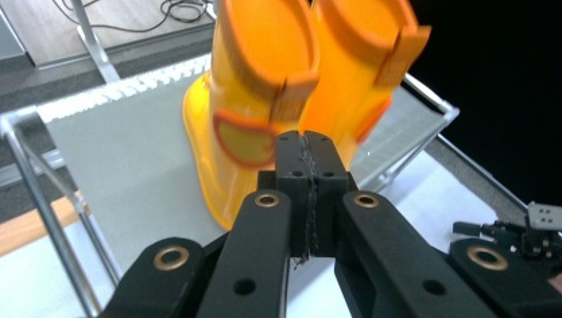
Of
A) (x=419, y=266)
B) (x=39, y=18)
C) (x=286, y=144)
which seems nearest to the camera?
(x=419, y=266)

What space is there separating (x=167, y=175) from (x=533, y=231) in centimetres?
49.6

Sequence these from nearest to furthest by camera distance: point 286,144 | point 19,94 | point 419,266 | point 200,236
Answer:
point 419,266 → point 286,144 → point 200,236 → point 19,94

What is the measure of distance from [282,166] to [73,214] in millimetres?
468

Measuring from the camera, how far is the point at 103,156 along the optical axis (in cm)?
29.0

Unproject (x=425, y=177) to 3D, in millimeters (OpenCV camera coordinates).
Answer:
(290, 37, 585)

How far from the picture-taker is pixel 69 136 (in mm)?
294

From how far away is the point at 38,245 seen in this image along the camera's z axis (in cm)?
38.5

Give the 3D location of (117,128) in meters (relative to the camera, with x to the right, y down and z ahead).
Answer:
(-0.175, -0.032, 0.313)

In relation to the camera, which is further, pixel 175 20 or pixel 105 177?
pixel 175 20

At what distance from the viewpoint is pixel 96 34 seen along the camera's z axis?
1.644m

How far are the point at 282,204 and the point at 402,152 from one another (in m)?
0.314

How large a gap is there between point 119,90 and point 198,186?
16.2 centimetres

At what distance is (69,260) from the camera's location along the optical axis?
23.4cm

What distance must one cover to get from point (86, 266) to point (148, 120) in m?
0.225

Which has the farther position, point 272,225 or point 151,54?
point 151,54

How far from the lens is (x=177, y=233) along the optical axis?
0.261 metres

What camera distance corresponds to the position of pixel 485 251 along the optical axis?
0.195 ft

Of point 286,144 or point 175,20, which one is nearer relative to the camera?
point 286,144

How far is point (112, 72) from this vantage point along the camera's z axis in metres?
1.481

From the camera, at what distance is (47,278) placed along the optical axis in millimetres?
369

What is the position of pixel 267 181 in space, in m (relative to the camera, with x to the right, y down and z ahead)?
(-0.004, 0.007, 0.098)

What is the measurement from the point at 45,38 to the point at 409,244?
204.0 cm
